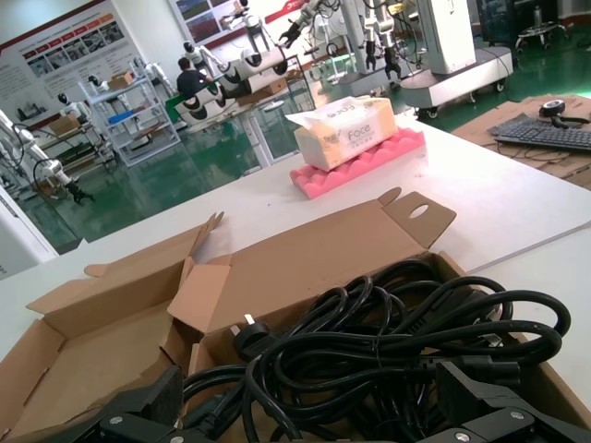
- From the camera, how far is the spot at pixel 500,79? Tell me briefly.
- Close to 2198 mm.
- From the camera, how far is the spot at pixel 31,275? Tell me briefly.
- Close to 907 mm.
- From the camera, how far is the spot at pixel 184,109? Tell me briefly.
- Close to 2039 mm.
